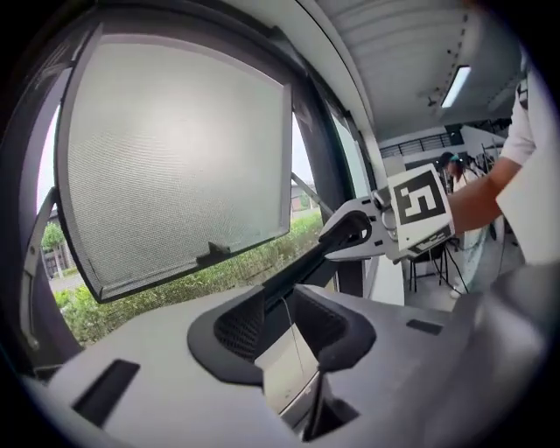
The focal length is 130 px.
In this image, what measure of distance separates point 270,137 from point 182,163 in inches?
15.12

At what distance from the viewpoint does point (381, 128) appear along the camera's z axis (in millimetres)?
2449

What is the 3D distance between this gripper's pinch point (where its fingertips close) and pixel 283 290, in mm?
118

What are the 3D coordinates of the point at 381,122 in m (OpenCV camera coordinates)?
(2.453, -2.398, 2.229)

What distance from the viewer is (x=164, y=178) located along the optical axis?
28.5 cm

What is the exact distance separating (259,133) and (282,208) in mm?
366

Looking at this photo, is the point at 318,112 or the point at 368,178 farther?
the point at 368,178

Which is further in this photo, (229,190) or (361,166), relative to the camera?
(361,166)

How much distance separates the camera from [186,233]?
36.6 centimetres

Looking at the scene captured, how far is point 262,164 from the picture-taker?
0.532m

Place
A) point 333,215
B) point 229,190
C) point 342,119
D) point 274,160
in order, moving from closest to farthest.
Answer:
point 333,215
point 229,190
point 274,160
point 342,119

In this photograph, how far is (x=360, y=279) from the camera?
1.708 ft

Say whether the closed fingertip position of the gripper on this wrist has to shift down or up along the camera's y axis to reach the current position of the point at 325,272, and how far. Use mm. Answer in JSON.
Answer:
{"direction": "down", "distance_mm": 79}

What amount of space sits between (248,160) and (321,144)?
0.304 m

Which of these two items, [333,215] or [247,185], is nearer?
[333,215]

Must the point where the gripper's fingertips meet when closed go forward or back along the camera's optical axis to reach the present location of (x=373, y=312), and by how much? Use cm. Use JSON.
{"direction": "back", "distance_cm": 5.3}

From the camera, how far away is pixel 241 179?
47.5cm

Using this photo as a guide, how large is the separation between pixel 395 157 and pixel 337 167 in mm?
2802

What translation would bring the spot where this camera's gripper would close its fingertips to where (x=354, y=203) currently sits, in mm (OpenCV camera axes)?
(119, -86, 91)

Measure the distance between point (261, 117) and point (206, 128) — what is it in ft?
0.805

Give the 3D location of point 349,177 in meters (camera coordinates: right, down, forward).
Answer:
(0.289, -0.186, 0.484)

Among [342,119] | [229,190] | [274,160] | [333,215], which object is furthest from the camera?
[342,119]

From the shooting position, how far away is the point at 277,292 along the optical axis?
0.669 feet

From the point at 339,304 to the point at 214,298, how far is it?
0.082 metres

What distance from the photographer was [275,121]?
51.9 cm

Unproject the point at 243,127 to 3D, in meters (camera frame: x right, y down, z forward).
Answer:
(-0.130, -0.356, 0.421)

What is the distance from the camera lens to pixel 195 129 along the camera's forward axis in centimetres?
30.7
